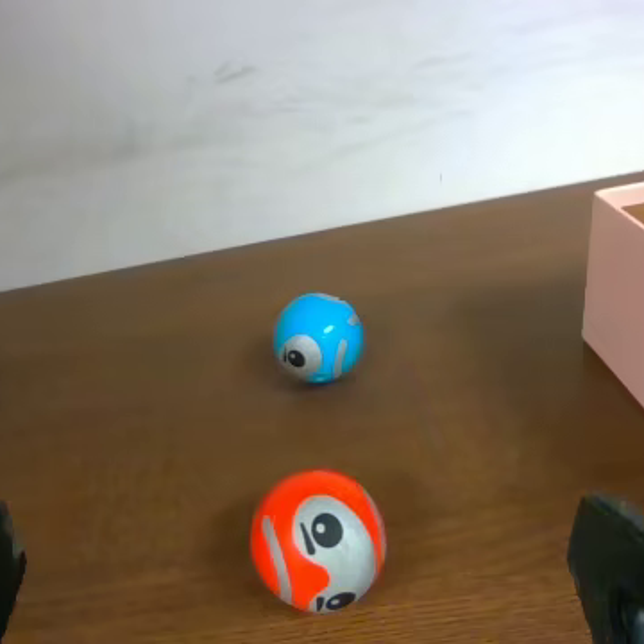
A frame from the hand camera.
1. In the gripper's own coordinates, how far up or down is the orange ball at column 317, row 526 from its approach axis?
4.0 inches down
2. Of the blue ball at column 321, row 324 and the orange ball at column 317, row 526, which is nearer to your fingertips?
Nearer: the orange ball
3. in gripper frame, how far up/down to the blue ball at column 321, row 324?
3.6 inches down
